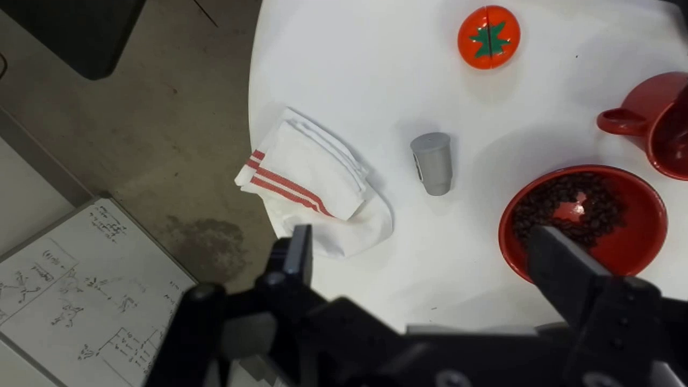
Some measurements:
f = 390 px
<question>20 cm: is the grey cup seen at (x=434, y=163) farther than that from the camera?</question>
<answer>yes</answer>
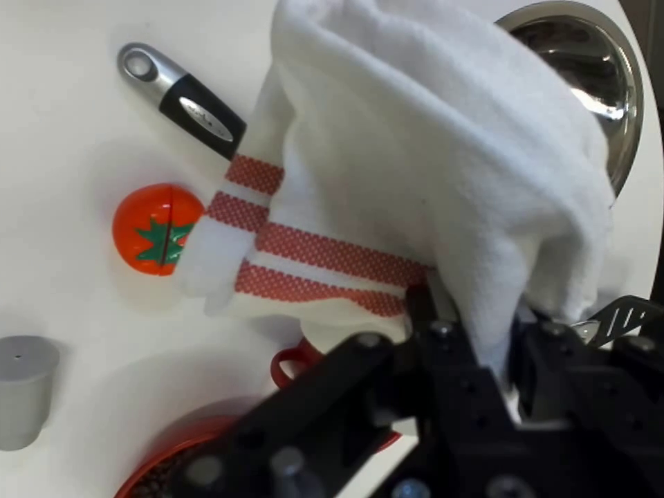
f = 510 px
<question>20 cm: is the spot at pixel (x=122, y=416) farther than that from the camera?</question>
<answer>yes</answer>
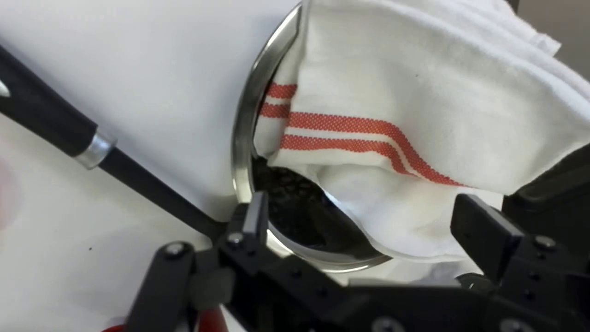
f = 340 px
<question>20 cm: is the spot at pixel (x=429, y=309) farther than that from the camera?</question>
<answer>no</answer>
